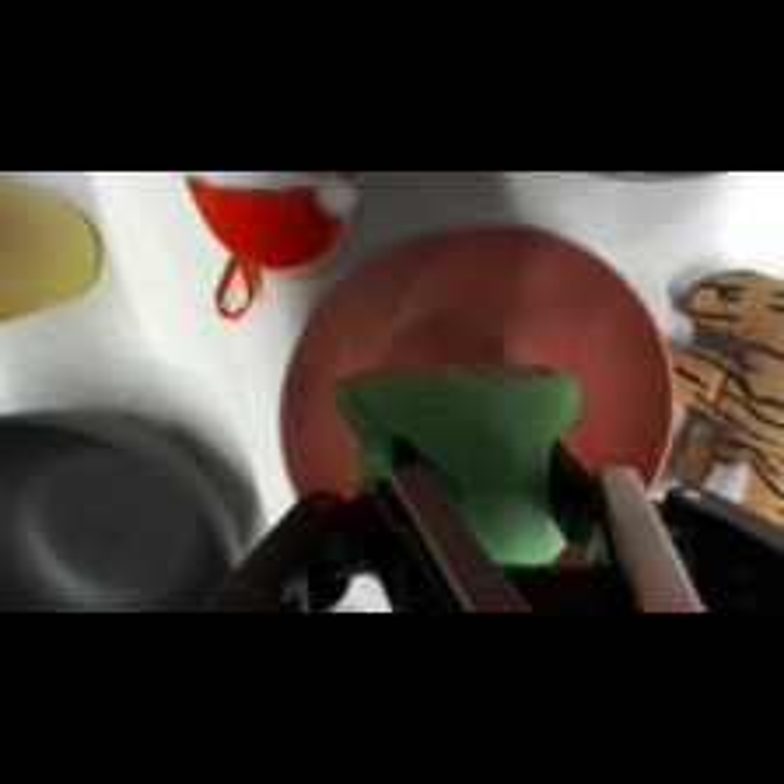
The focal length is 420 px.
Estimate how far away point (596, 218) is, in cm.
22.4
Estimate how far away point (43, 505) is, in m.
0.249
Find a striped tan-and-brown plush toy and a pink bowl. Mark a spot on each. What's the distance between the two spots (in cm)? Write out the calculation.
Striped tan-and-brown plush toy: pixel (740, 390), depth ≈ 20.5 cm
Pink bowl: pixel (474, 295), depth ≈ 22.0 cm
Gap in the image plane ≈ 13.5 cm
Depth gap = 22.0 - 20.5 = 1.5 cm
Total distance = √(gap in the image plane² + depth gap²) = √(13.5² + 1.5²) = 13.6 cm
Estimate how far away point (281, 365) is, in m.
0.238
